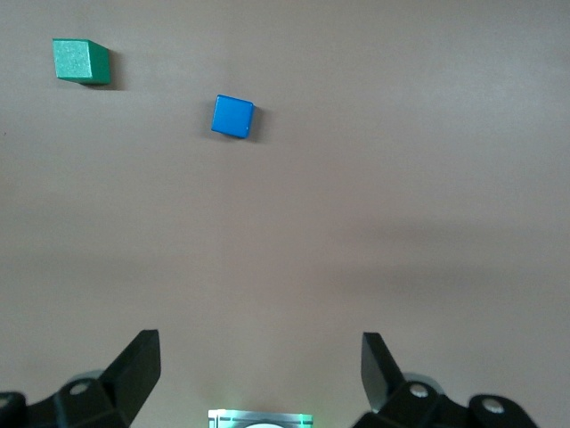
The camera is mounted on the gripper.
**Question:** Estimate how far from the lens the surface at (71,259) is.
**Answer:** I'd estimate 56.9 centimeters.

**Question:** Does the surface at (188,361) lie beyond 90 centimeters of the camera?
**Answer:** No.

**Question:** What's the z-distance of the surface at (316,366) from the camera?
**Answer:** The camera is 61.7 centimeters from the surface at (316,366).

